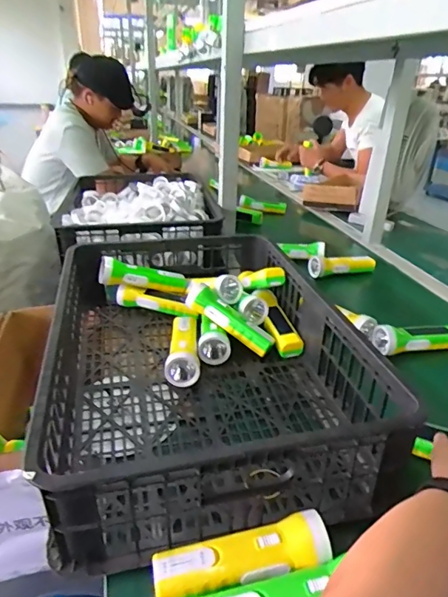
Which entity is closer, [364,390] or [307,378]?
[364,390]

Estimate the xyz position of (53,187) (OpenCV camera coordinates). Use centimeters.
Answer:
(-59.4, -38.8, 155.9)

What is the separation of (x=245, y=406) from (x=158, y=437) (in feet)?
0.448

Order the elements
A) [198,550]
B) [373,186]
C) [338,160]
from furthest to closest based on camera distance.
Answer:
[338,160]
[373,186]
[198,550]

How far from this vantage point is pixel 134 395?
0.672 metres

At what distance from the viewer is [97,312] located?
0.879 m

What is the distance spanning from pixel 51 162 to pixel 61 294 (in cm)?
95.7

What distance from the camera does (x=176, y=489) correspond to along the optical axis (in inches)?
20.82

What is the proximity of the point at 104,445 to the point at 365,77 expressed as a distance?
203.6cm

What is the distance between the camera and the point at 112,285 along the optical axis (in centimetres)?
86.9

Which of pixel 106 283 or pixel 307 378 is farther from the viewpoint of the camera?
pixel 106 283

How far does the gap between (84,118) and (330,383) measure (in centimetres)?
130.1

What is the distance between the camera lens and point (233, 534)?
0.453 meters

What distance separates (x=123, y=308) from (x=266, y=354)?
0.991 feet

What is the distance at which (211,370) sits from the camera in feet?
2.391

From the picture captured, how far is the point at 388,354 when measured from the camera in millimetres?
800

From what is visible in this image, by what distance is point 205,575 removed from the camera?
412mm

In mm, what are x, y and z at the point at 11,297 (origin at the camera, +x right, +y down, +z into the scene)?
(-544, -3, 1145)

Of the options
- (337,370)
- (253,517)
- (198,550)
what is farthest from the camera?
(337,370)

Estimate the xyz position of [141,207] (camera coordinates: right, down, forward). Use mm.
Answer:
(-200, -221, 1085)

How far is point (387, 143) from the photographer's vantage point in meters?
1.216

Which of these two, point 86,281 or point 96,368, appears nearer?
point 96,368

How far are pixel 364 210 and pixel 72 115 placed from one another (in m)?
1.024
